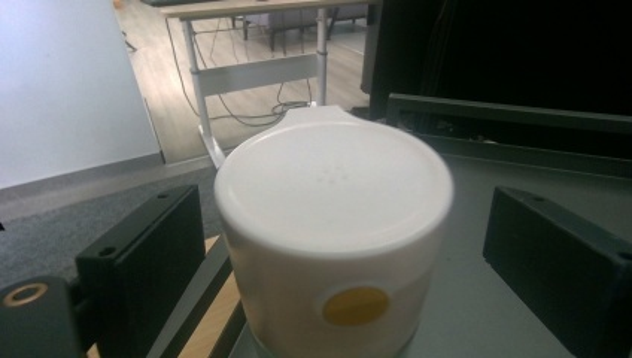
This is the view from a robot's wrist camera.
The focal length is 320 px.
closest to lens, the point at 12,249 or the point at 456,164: The point at 456,164
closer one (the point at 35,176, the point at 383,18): The point at 383,18
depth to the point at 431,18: 1.15 m
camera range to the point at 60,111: 1.47 m
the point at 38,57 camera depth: 1.35 m
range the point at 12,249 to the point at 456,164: 1.70 m
